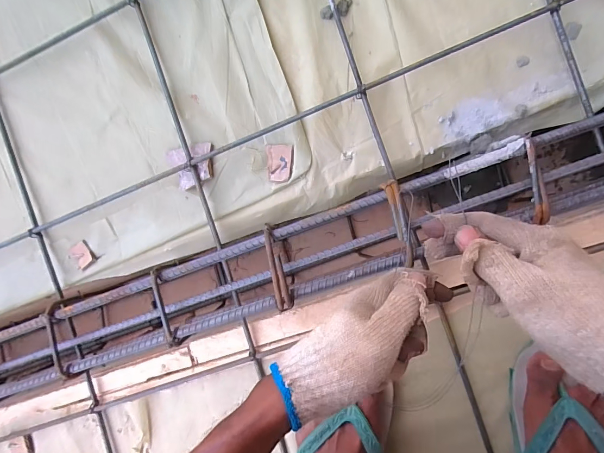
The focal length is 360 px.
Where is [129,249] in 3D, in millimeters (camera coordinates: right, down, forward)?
(-241, 32, 505)

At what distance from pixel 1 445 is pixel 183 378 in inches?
11.50

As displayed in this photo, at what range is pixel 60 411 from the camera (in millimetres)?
516

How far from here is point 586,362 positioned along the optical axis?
8.75 inches

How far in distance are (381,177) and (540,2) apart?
0.26 m

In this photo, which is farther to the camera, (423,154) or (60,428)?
(60,428)

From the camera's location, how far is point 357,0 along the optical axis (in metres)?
0.42

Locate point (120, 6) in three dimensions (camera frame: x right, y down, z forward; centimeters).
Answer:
(-23.4, -28.5, 47.0)

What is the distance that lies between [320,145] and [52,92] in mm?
379

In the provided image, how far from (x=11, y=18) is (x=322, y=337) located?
60.7 centimetres

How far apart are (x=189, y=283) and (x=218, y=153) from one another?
0.40m

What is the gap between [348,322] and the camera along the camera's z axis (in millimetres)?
266

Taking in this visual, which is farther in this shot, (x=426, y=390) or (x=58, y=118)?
(x=58, y=118)

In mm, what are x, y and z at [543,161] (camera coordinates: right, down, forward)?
(418, -113, 602)

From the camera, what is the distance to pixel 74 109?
495mm

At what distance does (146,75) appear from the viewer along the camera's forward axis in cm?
47.4

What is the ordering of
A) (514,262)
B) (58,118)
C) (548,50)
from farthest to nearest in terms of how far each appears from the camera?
(58,118), (548,50), (514,262)

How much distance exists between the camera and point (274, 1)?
0.44 m

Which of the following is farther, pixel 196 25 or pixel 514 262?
pixel 196 25

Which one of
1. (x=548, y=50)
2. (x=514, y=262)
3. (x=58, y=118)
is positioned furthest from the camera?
(x=58, y=118)

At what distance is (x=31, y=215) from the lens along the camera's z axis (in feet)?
1.70

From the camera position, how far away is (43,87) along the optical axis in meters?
0.50

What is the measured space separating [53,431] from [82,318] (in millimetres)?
255
